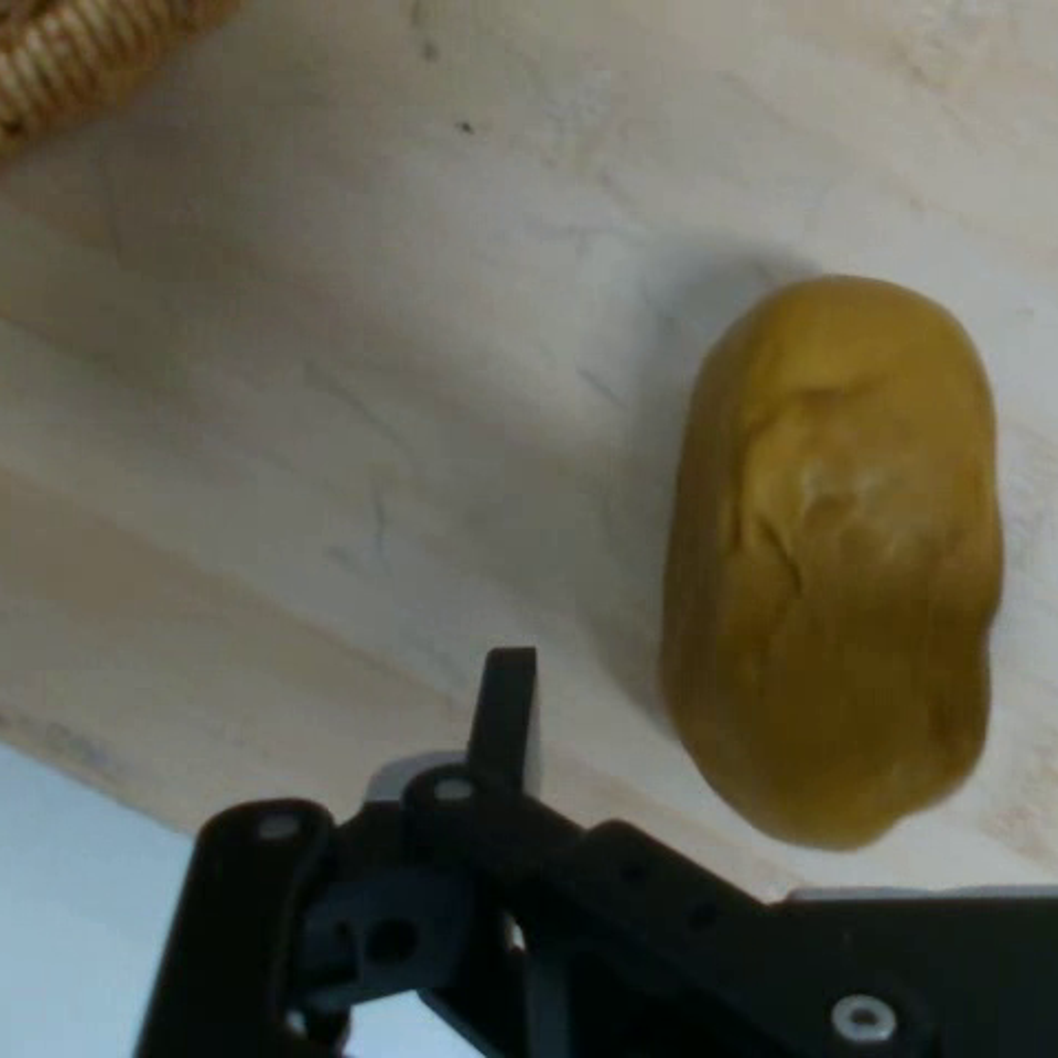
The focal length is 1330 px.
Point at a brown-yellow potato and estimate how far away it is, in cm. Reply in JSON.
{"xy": [836, 554], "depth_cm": 20.2}
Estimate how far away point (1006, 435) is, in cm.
24.6
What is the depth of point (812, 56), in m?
0.245
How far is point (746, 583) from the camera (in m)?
0.203
